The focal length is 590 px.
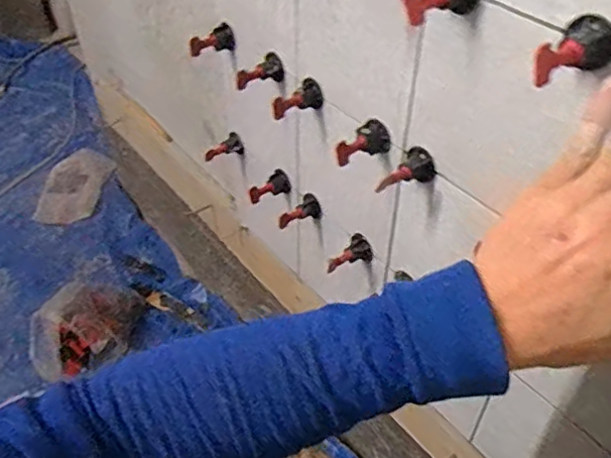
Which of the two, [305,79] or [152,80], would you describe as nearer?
[305,79]

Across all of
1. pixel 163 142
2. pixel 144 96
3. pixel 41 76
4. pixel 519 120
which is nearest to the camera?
pixel 519 120

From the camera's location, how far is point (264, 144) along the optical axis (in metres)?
0.75

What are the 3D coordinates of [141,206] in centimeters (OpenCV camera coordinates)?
(-39.2, -5.3, 140.7)

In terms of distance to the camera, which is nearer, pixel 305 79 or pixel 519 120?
pixel 519 120

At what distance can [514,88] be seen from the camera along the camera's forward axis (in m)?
0.40

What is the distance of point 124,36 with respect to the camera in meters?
1.07

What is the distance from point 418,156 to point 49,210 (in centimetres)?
116.1

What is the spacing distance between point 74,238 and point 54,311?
1.207 ft

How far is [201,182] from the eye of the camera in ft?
3.13

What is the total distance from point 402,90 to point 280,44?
173 mm

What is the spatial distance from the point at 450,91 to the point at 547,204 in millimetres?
151

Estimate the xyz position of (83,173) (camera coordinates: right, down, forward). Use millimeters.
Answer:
(-542, -135, 1438)

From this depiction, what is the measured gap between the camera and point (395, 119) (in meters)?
0.50

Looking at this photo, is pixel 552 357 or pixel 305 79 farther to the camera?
pixel 305 79

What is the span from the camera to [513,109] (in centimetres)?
40.7

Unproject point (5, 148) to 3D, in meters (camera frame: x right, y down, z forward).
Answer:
(-0.852, -0.230, 1.666)

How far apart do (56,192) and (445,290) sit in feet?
4.27

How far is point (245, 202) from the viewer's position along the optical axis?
88.7 cm

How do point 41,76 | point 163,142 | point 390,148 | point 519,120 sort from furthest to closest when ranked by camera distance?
point 41,76 → point 163,142 → point 390,148 → point 519,120

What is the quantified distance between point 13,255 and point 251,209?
0.79 metres

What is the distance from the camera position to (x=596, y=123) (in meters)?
0.33

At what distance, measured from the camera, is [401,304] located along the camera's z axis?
0.34 metres
